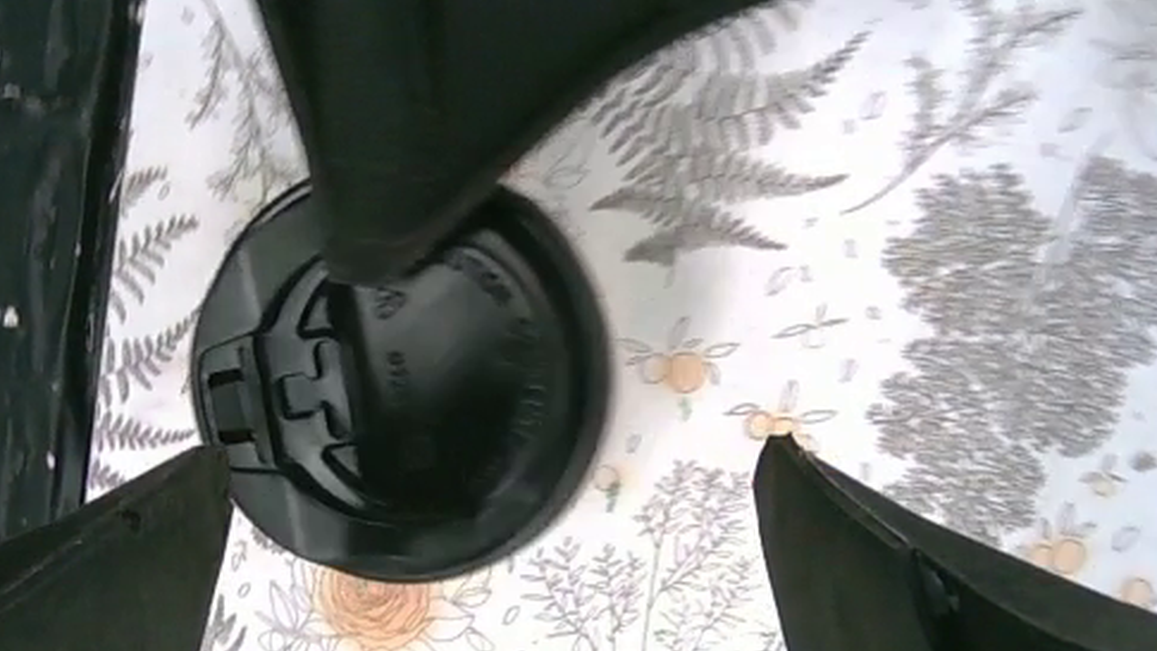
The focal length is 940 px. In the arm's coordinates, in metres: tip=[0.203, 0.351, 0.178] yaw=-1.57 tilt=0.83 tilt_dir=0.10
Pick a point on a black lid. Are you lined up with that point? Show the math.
Black lid: at (392, 385)
Spot straight below the gripper: (513, 438)
Gap right in the image ≈ -0.024 m
Gap up in the image ≈ 0.010 m
Image right, in the arm's axes = (cos(yaw), sin(yaw)) = (cos(-1.57), sin(-1.57)) = (0.001, -1.000)
Image up, in the arm's axes = (-sin(yaw), cos(yaw)) = (1.000, 0.001)
Move = gap right × image right + gap up × image up = -0.024 × (0.001, -1.000) + 0.010 × (1.000, 0.001) = (0.010, 0.024) m
Goal = tip + move = (0.203, 0.351) + (0.010, 0.024) = (0.213, 0.375) m
Distance to move = √(0.010² + 0.024²) = 0.026 m
Lined up (within 0.02 m)? 0.026 ≥ 0.02, so no
